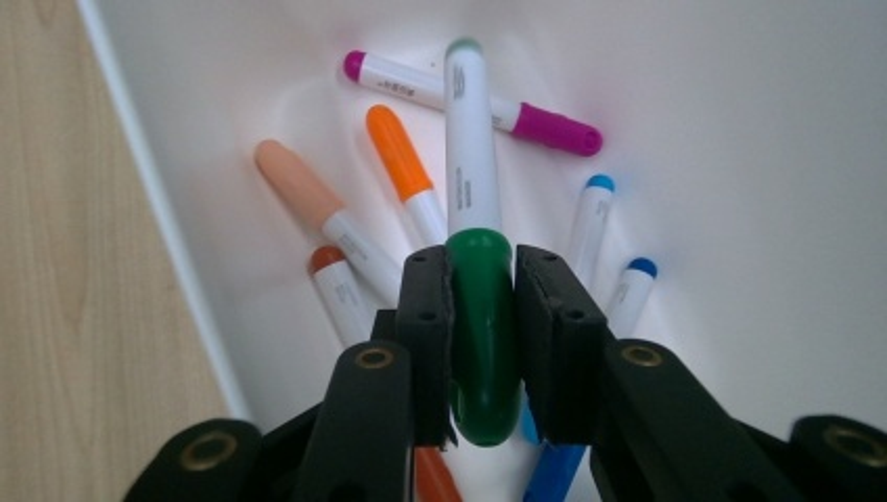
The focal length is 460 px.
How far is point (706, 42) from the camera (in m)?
0.172
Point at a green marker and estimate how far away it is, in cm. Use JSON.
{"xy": [484, 396], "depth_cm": 9.0}
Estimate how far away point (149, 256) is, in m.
0.201
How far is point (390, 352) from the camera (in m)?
0.073
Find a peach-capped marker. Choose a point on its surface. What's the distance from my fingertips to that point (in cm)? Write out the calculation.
Where the fingertips would meet: at (478, 286), depth ≈ 11.2 cm
Peach-capped marker: at (306, 193), depth ≈ 21.5 cm
Ahead = object depth − fingertip depth = 21.5 − 11.2 = 10.3 cm
Right of the fingertips ≈ -7.3 cm
Down from the fingertips ≈ -3.6 cm
Distance = √(ahead² + right² + down²) = √(10.3² + (-7.3)² + (-3.6)²) = 13.1 cm
